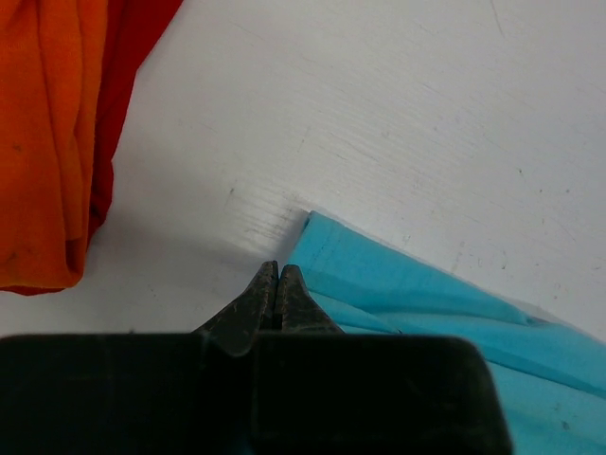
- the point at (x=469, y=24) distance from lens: 22 centimetres
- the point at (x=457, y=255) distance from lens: 22 centimetres
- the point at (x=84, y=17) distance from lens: 15 centimetres
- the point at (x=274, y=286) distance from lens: 12 centimetres
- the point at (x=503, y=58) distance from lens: 23 centimetres
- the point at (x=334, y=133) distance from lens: 21 centimetres
